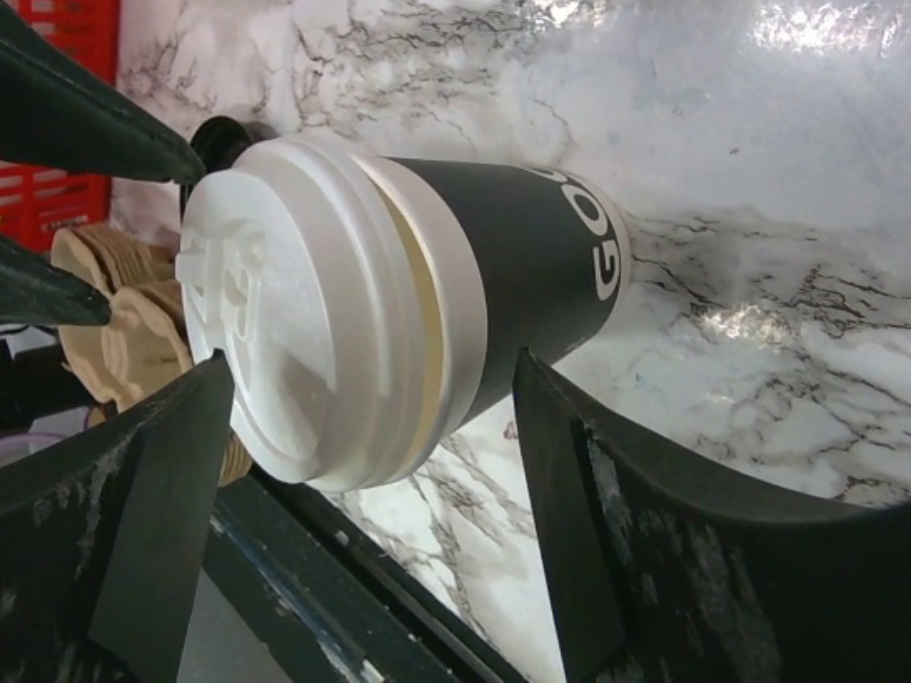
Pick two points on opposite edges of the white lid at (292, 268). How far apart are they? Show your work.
Real size: about 8.1 cm
Opposite edges: (268, 143), (337, 490)
Size in pixels = sqrt((337 - 268)^2 + (490 - 143)^2) = 354 px
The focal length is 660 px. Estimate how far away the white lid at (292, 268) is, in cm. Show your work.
Distance = focal length * real size / size in pixels = 660 * 8.1 / 354 = 15.1 cm
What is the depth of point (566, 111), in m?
0.228
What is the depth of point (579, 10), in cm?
21.8
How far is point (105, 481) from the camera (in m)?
0.085
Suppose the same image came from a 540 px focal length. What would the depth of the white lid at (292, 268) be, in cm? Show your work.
Distance = focal length * real size / size in pixels = 540 * 8.1 / 354 = 12.4 cm
